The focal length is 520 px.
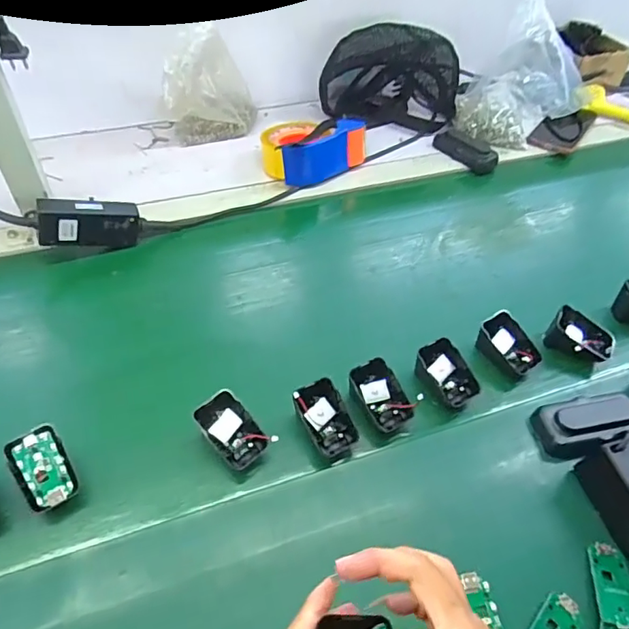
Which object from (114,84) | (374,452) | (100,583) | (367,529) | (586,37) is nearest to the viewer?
(100,583)

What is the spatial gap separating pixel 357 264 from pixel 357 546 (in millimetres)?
365

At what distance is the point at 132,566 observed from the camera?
0.409 metres

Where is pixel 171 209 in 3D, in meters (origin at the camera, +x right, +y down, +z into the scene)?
(-0.205, -0.151, 0.740)

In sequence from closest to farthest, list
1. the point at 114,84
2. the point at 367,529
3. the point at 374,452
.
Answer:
the point at 367,529
the point at 374,452
the point at 114,84

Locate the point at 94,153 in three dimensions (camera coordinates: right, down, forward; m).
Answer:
(-0.355, -0.260, 0.832)

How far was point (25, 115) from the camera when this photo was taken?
82.9cm

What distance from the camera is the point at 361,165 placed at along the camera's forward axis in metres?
0.814

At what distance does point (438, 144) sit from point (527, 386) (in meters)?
0.471

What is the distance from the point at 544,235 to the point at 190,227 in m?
0.516

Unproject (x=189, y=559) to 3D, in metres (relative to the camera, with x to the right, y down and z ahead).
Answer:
(-0.100, 0.195, 0.411)

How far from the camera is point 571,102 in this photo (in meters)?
0.771

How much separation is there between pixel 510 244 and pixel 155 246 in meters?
0.492

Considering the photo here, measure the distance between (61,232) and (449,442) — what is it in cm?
50.9

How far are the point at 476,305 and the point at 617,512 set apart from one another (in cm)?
28.7

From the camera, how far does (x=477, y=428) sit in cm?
52.4

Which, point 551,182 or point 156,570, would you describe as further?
point 551,182

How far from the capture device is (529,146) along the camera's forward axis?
88.3 cm

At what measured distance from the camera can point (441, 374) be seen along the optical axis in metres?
0.535

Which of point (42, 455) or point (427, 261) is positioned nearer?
point (42, 455)

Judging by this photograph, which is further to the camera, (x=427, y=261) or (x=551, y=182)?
(x=551, y=182)

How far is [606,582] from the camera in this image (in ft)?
1.382

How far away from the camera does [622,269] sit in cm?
81.3
